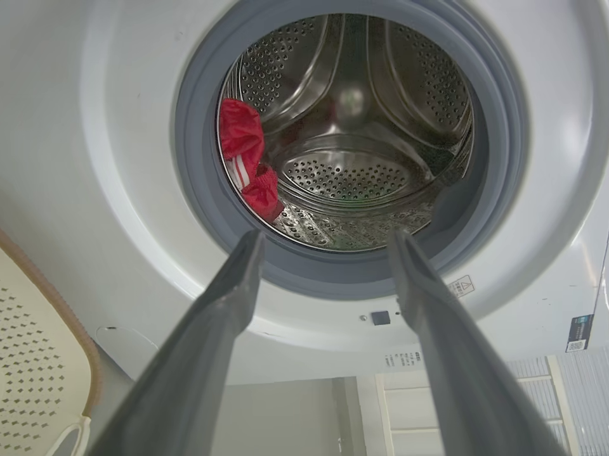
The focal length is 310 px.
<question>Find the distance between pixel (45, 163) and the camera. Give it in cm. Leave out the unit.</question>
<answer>35.1</answer>
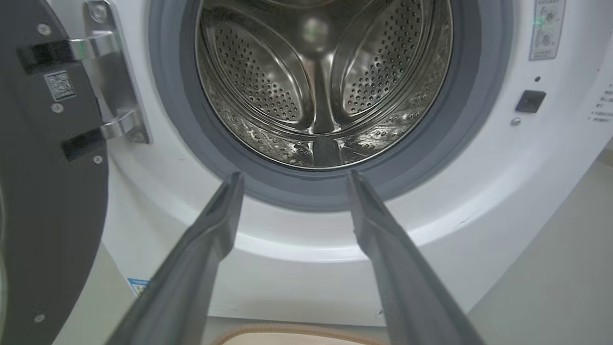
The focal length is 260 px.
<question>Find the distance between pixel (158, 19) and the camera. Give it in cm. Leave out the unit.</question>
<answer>22.0</answer>
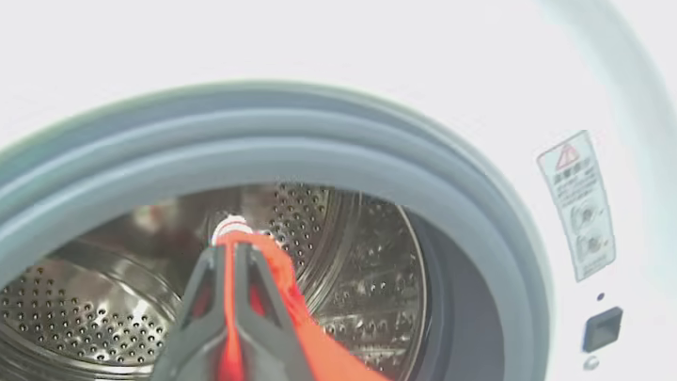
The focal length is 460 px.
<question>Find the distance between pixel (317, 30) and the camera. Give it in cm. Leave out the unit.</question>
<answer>15.7</answer>
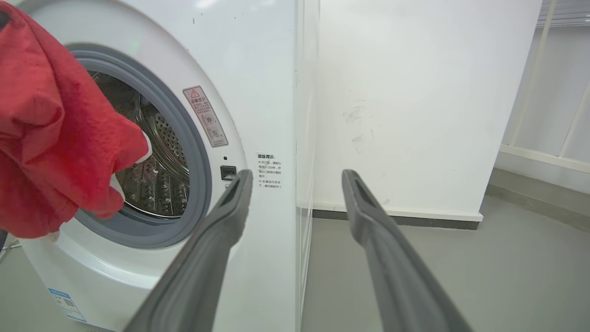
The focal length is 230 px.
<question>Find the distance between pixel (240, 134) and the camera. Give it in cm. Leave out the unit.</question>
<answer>28.1</answer>
